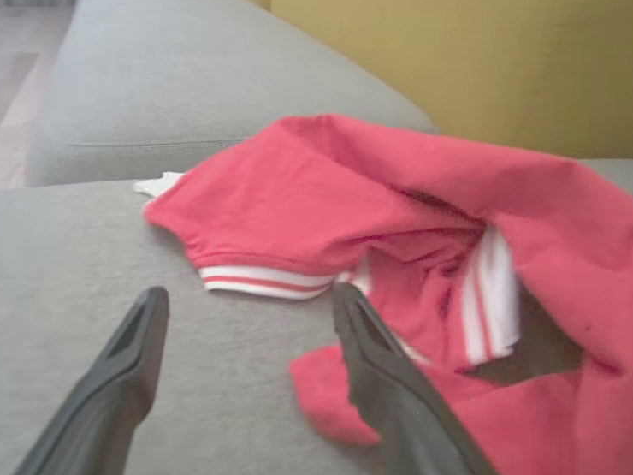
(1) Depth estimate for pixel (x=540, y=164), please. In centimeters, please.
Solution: 18.3cm
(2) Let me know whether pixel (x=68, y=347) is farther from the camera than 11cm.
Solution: yes
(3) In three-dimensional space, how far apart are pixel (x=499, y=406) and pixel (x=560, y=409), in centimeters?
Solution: 2.1cm
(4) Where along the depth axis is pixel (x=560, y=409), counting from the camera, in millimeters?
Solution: 159mm
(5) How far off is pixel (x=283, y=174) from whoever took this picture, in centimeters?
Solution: 23.0cm
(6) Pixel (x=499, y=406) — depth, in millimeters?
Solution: 159mm
